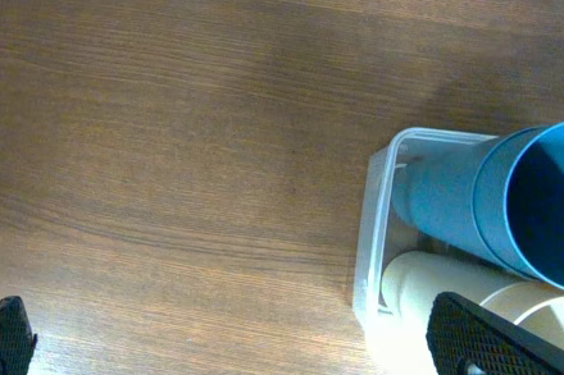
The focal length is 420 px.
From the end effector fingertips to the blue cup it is 29 cm.
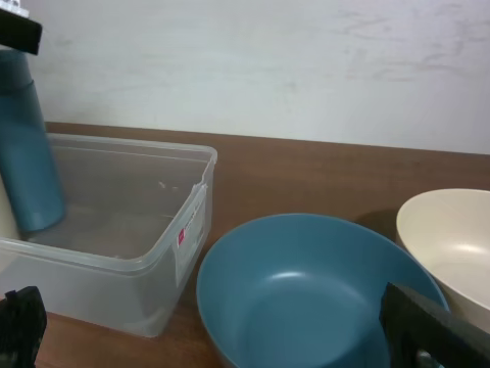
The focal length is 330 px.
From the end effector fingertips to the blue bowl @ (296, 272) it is 24 cm.
